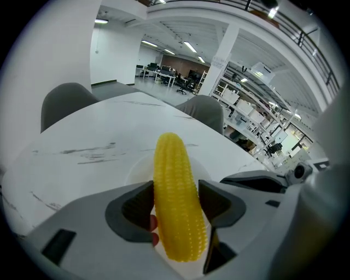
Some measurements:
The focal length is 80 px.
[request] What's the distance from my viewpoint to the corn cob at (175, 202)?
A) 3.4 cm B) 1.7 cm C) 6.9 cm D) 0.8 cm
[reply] C) 6.9 cm
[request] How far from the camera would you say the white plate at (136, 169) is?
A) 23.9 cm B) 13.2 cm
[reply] B) 13.2 cm
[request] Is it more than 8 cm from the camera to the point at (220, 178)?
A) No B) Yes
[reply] B) Yes
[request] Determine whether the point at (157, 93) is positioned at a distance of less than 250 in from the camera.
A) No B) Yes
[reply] B) Yes
